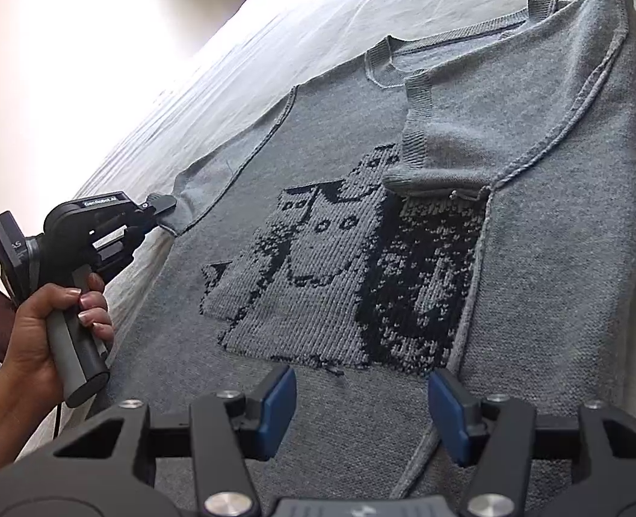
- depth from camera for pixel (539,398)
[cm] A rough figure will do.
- It's about 13cm away.
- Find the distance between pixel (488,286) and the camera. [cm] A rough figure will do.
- I'd estimate 17cm.
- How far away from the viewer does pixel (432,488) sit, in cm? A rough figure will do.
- Maybe 13cm.
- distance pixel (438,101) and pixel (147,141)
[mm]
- approx 807mm
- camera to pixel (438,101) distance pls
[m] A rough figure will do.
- The depth is 0.29m.
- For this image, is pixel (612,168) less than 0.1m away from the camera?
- no
